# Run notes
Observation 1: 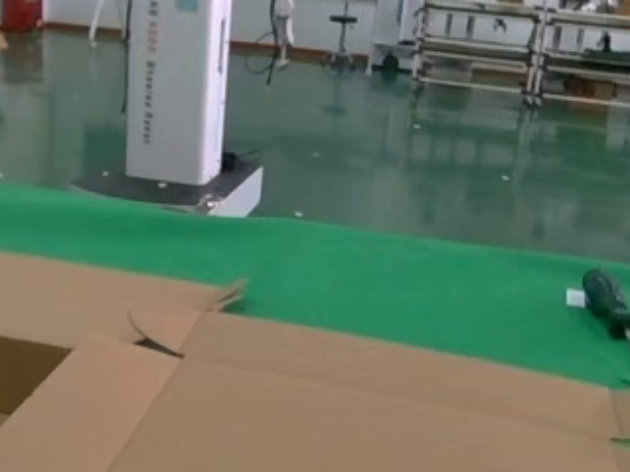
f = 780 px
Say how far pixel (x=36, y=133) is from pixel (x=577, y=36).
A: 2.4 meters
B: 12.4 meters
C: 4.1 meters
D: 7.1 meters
C

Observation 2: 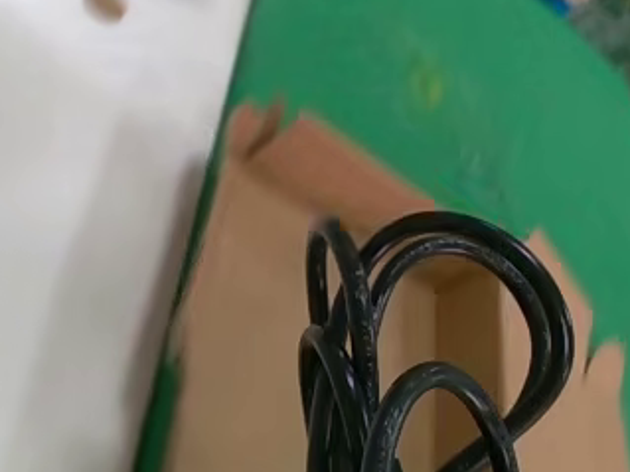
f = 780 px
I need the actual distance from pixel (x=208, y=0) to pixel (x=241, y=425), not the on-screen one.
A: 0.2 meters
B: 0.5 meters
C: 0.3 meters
C

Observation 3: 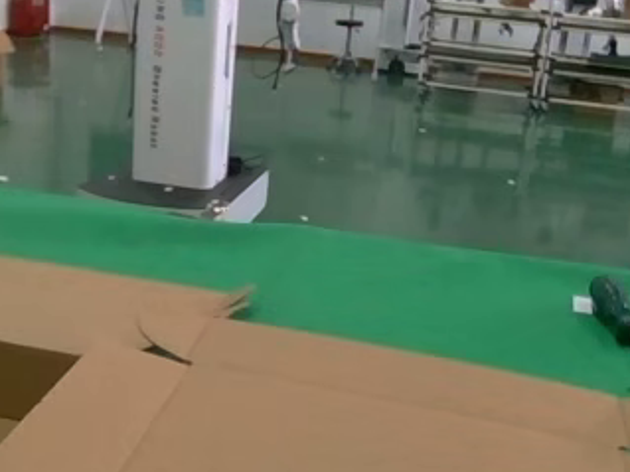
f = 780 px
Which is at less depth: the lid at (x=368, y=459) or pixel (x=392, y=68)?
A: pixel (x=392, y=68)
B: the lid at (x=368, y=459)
B

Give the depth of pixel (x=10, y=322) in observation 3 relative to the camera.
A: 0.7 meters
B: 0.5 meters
B

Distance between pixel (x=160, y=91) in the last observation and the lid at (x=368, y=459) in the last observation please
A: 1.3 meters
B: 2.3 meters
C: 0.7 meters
B

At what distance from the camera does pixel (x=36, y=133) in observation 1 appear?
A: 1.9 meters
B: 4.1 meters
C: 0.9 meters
B

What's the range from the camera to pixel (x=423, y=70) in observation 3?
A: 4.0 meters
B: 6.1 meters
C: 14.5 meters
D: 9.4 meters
B

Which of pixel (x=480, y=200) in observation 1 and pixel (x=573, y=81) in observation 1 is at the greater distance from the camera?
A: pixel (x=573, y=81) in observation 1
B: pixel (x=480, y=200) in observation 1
A

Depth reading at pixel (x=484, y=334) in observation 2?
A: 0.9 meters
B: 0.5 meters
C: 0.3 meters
B

